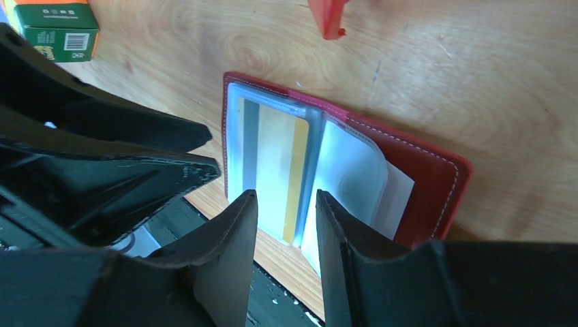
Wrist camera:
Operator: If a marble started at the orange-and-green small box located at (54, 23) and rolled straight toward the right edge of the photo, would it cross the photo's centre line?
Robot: Yes.
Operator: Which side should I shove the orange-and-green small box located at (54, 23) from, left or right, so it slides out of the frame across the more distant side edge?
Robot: Left.
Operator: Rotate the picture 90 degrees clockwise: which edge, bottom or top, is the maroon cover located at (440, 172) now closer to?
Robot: Bottom.
